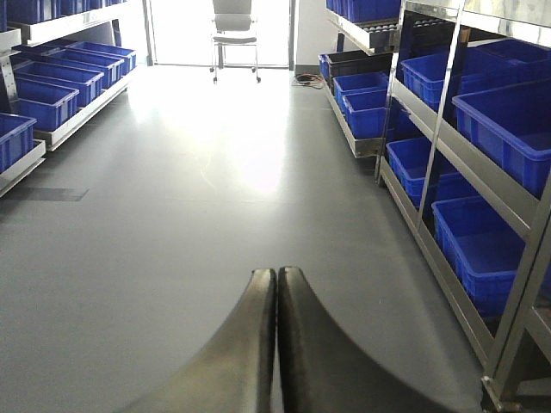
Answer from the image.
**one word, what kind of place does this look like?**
Warehouse

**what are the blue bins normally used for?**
storing and sorting items

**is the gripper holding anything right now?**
no, nothing

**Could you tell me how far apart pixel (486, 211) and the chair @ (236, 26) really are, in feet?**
About 13.0 ft

